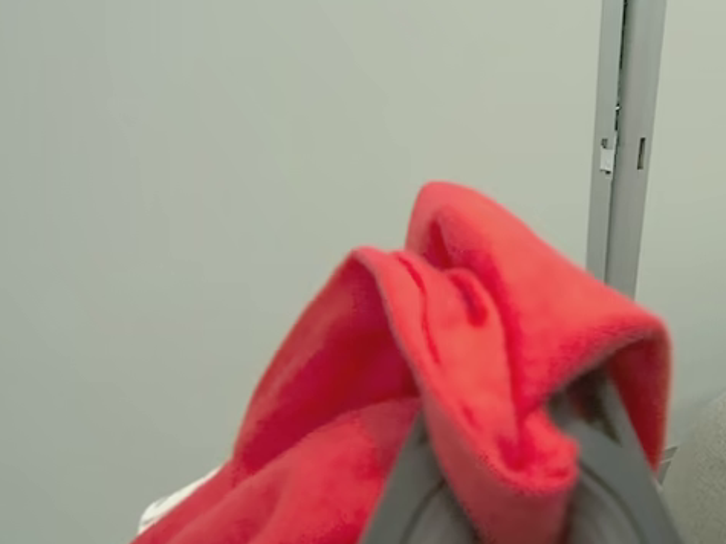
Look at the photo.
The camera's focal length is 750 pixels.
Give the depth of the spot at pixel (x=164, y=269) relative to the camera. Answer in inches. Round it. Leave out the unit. 25
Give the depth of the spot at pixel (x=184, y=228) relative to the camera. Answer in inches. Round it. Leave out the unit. 25
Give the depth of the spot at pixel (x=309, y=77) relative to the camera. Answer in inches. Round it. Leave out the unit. 25
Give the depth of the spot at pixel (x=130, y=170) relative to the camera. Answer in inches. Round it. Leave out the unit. 23
